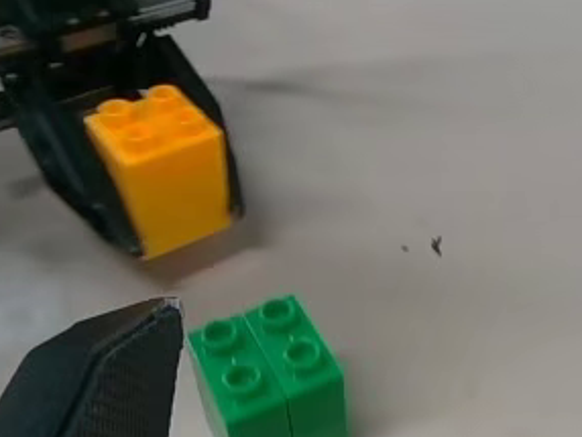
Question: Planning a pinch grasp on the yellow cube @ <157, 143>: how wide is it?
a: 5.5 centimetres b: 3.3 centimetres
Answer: b

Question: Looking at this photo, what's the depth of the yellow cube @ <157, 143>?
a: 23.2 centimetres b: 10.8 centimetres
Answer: a

